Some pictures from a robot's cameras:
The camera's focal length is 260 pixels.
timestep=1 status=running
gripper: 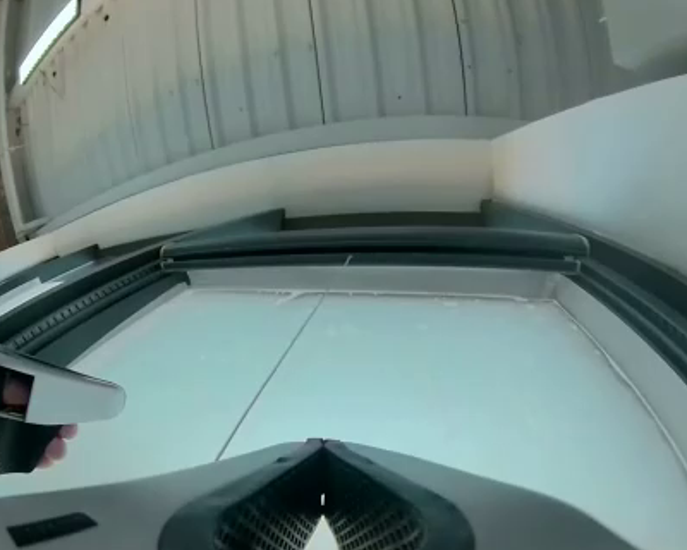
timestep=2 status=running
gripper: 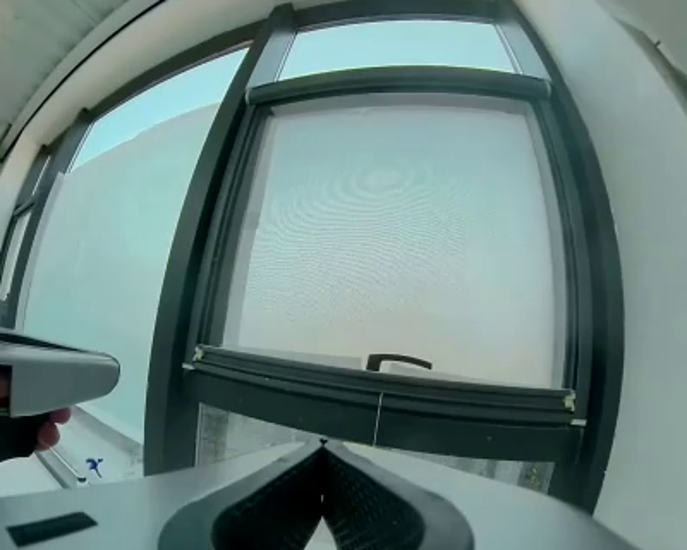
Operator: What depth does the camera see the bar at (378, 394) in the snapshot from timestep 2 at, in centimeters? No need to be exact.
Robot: Looks like 42 cm.
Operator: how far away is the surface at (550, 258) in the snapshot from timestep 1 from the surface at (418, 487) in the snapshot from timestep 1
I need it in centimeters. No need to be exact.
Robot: Estimated: 43 cm.
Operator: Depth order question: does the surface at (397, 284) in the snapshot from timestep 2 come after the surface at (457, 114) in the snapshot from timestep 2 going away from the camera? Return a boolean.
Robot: false
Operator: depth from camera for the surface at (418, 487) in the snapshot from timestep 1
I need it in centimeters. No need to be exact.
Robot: Approximately 6 cm.
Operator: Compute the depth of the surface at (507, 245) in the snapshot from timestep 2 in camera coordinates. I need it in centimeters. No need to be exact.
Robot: 53 cm or so.
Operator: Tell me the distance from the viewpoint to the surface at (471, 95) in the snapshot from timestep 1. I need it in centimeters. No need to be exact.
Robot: Looks like 113 cm.
